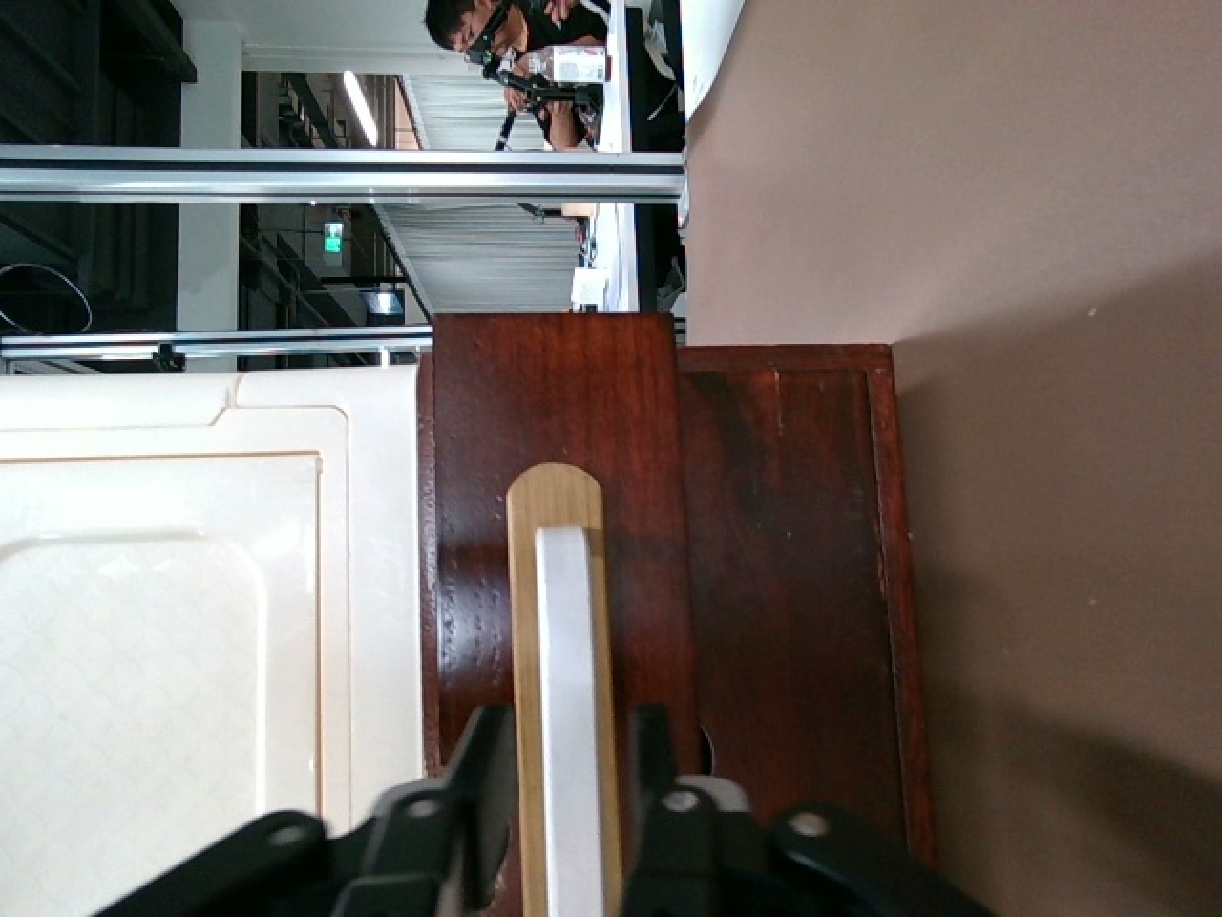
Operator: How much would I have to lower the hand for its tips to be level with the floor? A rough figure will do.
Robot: 0.15m.
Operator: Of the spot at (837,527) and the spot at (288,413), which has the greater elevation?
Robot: The spot at (288,413).
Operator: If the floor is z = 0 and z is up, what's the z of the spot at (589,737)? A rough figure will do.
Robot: 0.15m.
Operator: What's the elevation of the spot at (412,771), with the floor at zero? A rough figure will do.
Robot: 0.21m.
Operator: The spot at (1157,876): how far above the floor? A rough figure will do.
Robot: 0.00m.
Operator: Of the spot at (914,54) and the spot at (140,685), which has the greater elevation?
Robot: The spot at (140,685).
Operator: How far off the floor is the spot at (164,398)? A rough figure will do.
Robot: 0.31m.
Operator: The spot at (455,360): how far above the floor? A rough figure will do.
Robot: 0.18m.
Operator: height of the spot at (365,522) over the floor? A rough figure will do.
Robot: 0.23m.
